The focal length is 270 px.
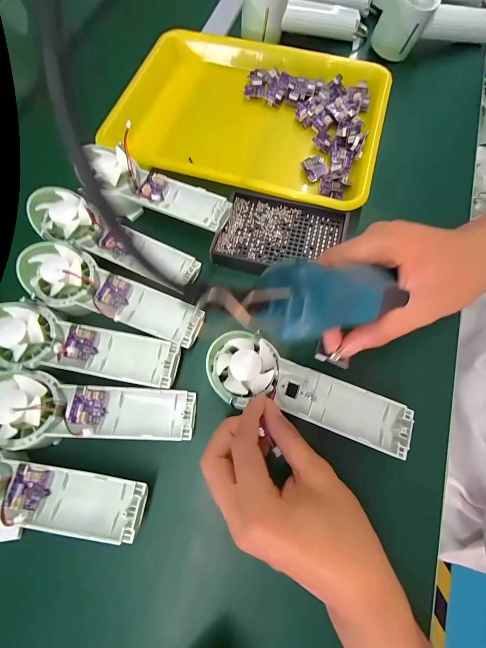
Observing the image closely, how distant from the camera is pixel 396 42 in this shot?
393 mm

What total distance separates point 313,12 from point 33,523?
2.276 ft

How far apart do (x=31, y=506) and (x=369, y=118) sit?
56.3cm

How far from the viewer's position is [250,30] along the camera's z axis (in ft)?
1.37

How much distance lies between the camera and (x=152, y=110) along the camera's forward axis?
1.212 feet

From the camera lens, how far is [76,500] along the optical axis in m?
0.22

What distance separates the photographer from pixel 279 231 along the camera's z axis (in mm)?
308

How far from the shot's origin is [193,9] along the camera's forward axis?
144.7cm

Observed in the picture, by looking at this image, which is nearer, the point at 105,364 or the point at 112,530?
the point at 112,530

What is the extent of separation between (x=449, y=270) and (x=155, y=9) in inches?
78.78

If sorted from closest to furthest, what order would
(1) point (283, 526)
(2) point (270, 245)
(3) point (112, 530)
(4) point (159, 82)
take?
1. (1) point (283, 526)
2. (3) point (112, 530)
3. (2) point (270, 245)
4. (4) point (159, 82)

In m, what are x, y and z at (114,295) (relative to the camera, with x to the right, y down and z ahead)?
(-0.128, -0.029, 0.271)

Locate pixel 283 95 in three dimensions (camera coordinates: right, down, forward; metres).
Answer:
(0.056, -0.316, 0.377)

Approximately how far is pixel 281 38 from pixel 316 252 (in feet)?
1.26

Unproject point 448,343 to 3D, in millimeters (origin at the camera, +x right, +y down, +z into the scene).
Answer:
(196, 19, 261)

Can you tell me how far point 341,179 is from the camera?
12.73 inches

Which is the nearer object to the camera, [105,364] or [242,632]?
[105,364]

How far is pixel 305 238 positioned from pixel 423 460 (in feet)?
0.81

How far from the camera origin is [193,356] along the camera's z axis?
0.30 meters

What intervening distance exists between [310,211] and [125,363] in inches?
10.21

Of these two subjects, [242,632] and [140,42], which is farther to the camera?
[140,42]

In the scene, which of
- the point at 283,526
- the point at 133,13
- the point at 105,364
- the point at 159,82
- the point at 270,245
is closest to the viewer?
the point at 283,526

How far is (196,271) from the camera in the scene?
0.29 meters
